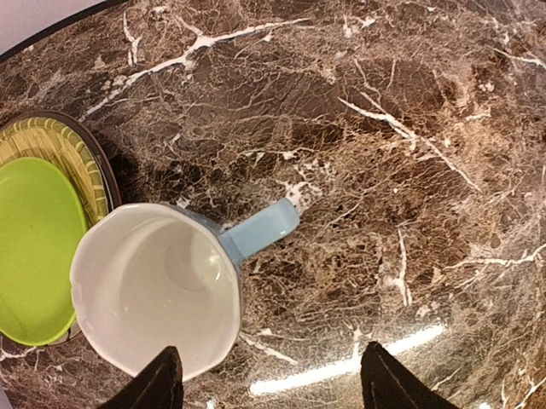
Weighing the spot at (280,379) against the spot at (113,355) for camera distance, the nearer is the spot at (113,355).
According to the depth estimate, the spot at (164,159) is 22.7cm from the camera.
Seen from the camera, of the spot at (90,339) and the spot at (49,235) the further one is the spot at (49,235).
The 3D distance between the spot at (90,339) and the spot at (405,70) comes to 31.8cm.
